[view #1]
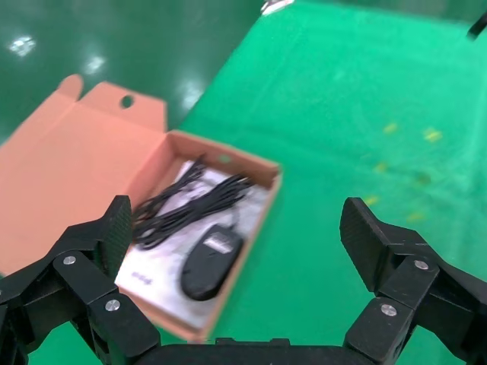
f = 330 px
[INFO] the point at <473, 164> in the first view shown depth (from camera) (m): 0.435
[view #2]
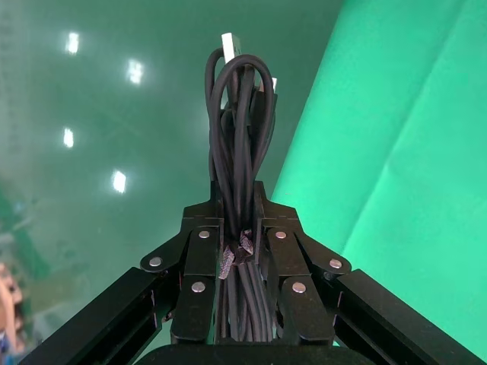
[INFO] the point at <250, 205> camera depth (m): 0.152
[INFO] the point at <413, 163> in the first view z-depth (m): 0.443
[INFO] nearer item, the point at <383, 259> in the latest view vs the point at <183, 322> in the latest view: point at <183, 322> in the latest view
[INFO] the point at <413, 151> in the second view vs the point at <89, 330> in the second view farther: point at <413, 151> in the second view
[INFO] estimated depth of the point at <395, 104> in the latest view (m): 0.346
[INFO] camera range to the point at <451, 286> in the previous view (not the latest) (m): 0.105
